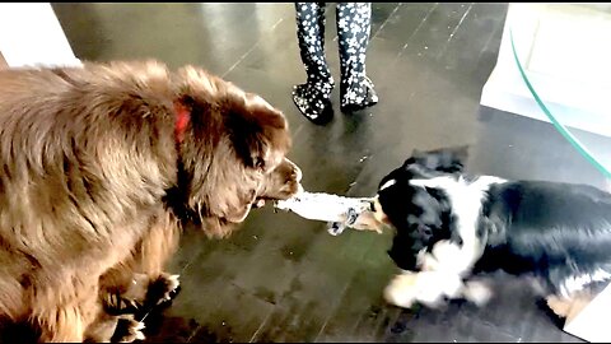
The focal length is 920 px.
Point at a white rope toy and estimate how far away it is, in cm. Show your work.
Location: (334, 210)
Endpoints: (276, 201), (379, 223)
Apparent size = sqrt((379 - 276)**2 + (223 - 201)**2) = 105 px
True size ~ 28.4 cm
Distance = focal length * true size / apparent size = 920 * 28.4 / 105 = 248.8 cm
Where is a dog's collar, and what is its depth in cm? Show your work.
Location: (181, 120)
Endpoints: (180, 142), (181, 103)
Apparent size = sqrt((181 - 180)**2 + (142 - 103)**2) = 39 px
True size ~ 8.2 cm
Distance = focal length * true size / apparent size = 920 * 8.2 / 39 = 193.4 cm
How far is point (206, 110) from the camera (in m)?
2.011
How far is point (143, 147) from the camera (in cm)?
197.1
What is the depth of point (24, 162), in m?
1.938
